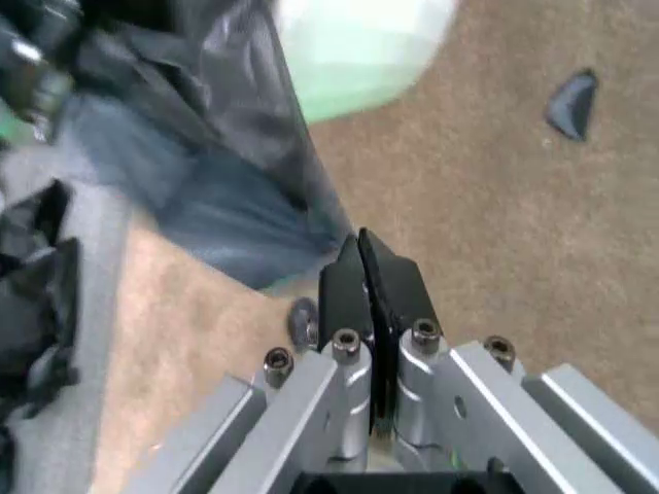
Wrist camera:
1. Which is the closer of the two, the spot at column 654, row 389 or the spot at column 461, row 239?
The spot at column 654, row 389.
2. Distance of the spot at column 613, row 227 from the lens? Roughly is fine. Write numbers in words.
Thirty-six centimetres.
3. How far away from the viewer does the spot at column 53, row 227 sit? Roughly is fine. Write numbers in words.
Ninety-three centimetres.
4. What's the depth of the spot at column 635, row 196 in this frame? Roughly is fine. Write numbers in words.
Thirty-six centimetres.
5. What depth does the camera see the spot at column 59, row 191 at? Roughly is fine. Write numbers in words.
Ninety-seven centimetres.
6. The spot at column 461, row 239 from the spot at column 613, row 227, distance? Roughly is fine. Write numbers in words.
Sixteen centimetres.
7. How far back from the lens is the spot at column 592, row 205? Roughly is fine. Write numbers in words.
Thirty-seven centimetres.
